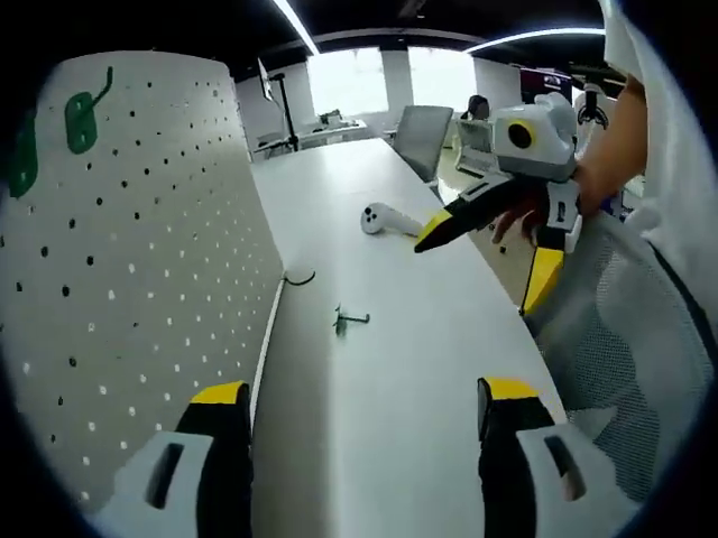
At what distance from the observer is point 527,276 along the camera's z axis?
1.302m

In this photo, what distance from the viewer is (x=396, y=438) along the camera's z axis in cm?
19.1

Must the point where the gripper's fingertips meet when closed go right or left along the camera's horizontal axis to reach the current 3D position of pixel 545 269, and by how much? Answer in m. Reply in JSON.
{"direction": "right", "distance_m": 0.116}

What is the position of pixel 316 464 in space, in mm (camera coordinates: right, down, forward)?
(-45, 188, 175)

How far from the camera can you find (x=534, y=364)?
217 mm

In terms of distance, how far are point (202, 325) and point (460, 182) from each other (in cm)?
321.9

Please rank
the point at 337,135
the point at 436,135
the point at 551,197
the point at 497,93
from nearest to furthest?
the point at 551,197, the point at 436,135, the point at 337,135, the point at 497,93

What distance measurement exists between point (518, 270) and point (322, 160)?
4.621 feet

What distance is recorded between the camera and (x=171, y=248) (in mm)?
142

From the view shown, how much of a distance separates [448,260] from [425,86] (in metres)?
5.889

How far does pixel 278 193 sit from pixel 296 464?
83.3cm

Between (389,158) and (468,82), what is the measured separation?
5672mm

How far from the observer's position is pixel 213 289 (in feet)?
0.652

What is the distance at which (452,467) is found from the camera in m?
0.155

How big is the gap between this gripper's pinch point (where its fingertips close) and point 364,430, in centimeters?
13.2

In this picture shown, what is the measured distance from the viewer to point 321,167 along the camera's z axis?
1023 millimetres

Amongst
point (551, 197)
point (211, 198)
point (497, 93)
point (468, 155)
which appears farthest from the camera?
point (497, 93)

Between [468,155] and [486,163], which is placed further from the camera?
[468,155]

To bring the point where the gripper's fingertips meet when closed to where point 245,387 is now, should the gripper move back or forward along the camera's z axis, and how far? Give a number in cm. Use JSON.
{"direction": "back", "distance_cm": 2.5}

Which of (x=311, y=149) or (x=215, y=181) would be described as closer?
(x=215, y=181)

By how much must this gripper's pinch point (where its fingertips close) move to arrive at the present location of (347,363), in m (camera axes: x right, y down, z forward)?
(-0.015, 0.056, 0.142)

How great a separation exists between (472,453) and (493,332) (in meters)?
0.156

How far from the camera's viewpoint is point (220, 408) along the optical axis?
0.072m

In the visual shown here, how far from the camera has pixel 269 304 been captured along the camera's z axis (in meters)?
0.331

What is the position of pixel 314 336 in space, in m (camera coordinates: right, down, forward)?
(-0.063, 0.083, 0.303)

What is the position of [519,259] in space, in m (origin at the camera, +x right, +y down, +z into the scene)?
(1.138, -0.105, 1.443)

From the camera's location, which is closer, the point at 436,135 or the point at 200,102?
the point at 200,102
